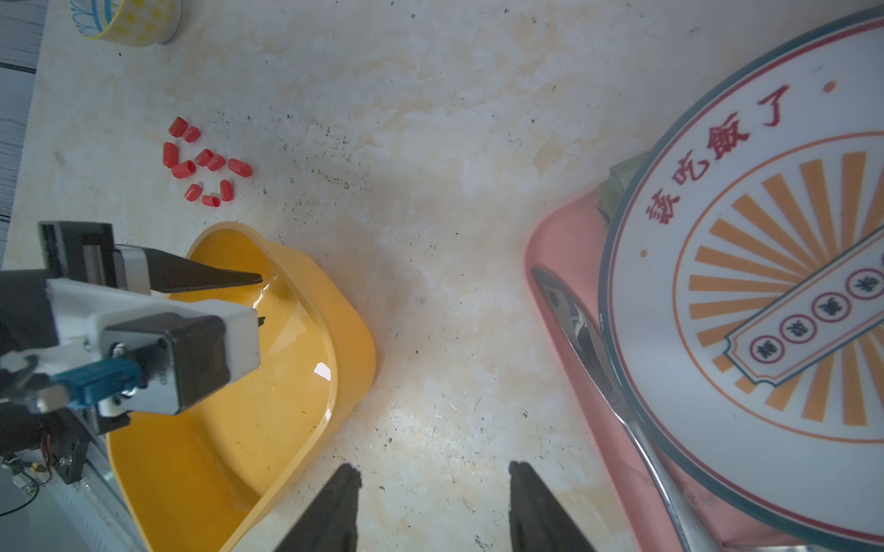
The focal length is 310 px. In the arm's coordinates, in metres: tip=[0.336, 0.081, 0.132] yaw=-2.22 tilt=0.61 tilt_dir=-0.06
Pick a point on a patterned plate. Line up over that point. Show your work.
Patterned plate: at (741, 294)
Where the gripper would land: (503, 378)
Offset right in the image ≈ 0.119 m
Offset up in the image ≈ 0.054 m
Image right, in the arm's axes = (cos(yaw), sin(yaw)) = (cos(-2.22), sin(-2.22)) = (-0.605, -0.797)
Image up, in the arm's axes = (-sin(yaw), cos(yaw)) = (0.797, -0.605)
Move = offset right × image right + offset up × image up = 0.119 × (-0.605, -0.797) + 0.054 × (0.797, -0.605) = (-0.029, -0.128) m
New position = tip + move = (0.336, 0.081) + (-0.029, -0.128) = (0.307, -0.047) m
Distance to move = √((-0.029)² + (-0.128)²) = 0.131 m
Lined up before the move (within 0.02 m)? 0.131 ≥ 0.02, so no
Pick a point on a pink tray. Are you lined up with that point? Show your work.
Pink tray: at (566, 244)
Where the gripper would land: (503, 378)
Offset right in the image ≈ 0.039 m
Offset up in the image ≈ 0.082 m
Image right, in the arm's axes = (cos(yaw), sin(yaw)) = (cos(-2.22), sin(-2.22)) = (-0.605, -0.797)
Image up, in the arm's axes = (-sin(yaw), cos(yaw)) = (0.797, -0.605)
Move = offset right × image right + offset up × image up = 0.039 × (-0.605, -0.797) + 0.082 × (0.797, -0.605) = (0.042, -0.081) m
New position = tip + move = (0.336, 0.081) + (0.042, -0.081) = (0.378, 0.000) m
Distance to move = √(0.042² + (-0.081)²) = 0.091 m
Lined up (within 0.02 m)? 0.091 ≥ 0.02, so no
